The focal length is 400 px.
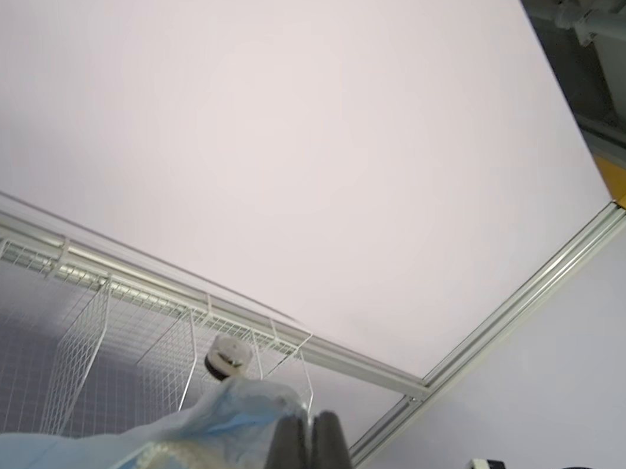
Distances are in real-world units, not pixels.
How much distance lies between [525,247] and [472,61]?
0.418 meters

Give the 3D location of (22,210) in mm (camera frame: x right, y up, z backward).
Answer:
(-310, 24, -411)

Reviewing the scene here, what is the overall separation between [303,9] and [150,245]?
0.313 meters

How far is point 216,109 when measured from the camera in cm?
42.1

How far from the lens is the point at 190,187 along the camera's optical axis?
46.3cm

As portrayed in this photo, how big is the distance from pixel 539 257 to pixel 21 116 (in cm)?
88.4

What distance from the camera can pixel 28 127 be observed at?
14.40 inches

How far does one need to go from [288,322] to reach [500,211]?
40.6 centimetres

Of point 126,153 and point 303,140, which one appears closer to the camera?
point 126,153

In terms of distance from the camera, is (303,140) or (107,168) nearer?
(107,168)

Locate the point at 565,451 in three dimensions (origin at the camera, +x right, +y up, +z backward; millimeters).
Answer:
(455, -366, -759)

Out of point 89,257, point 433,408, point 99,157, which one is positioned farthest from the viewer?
point 433,408

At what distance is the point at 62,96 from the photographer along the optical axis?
1.186ft

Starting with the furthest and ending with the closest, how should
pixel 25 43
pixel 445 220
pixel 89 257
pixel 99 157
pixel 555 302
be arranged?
1. pixel 555 302
2. pixel 445 220
3. pixel 89 257
4. pixel 99 157
5. pixel 25 43

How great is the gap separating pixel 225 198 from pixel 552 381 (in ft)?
2.366

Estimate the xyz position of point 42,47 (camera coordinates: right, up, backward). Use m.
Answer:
(-0.239, 0.154, -0.334)

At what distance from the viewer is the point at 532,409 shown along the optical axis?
810mm

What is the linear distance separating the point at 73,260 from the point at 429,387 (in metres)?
0.783

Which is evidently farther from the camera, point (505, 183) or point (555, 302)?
point (555, 302)

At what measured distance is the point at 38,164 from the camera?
0.388m

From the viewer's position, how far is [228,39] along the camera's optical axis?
1.263 feet

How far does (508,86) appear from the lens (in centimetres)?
55.6

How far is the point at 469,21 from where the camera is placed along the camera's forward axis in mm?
477
